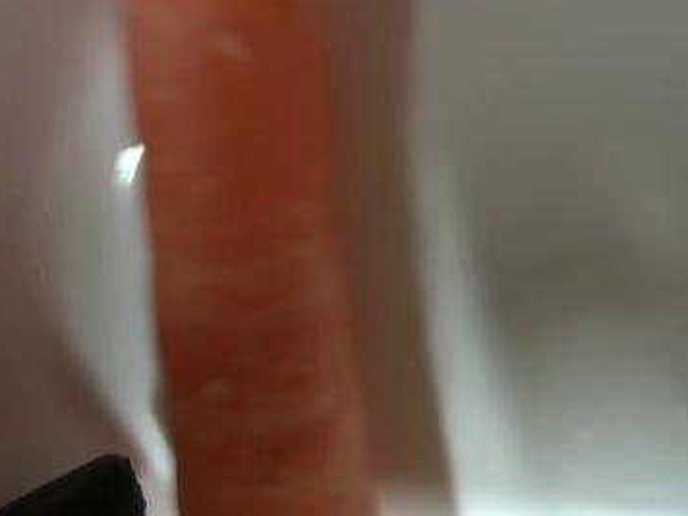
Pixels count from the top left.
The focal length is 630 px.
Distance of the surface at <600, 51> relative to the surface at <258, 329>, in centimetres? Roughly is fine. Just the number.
5
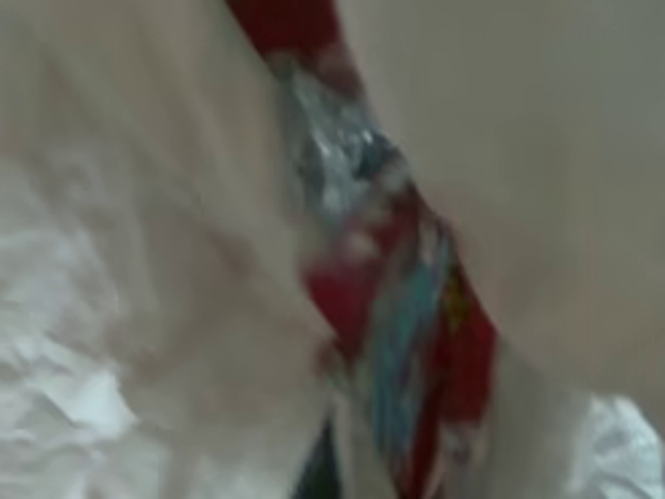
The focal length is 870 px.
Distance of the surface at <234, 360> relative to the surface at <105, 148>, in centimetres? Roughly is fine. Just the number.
2
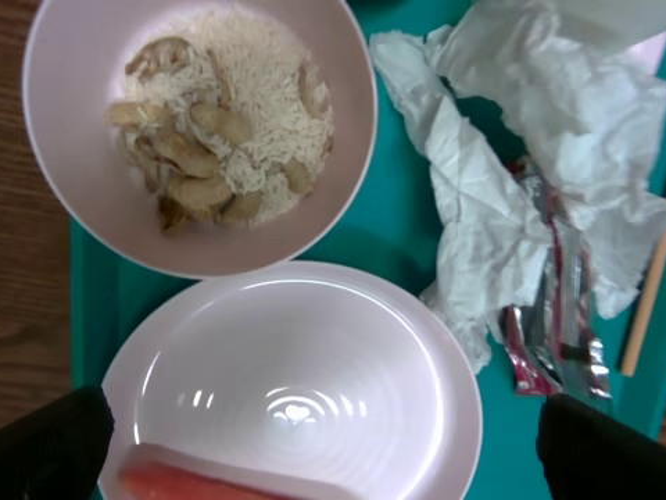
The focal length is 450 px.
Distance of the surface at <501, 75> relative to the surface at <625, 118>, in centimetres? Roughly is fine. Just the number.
4
